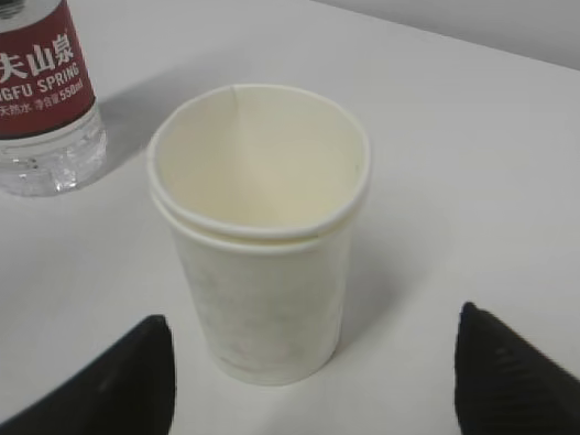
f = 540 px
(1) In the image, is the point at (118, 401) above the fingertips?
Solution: no
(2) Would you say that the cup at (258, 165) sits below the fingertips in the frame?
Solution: no
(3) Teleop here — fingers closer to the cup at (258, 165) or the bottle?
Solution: cup
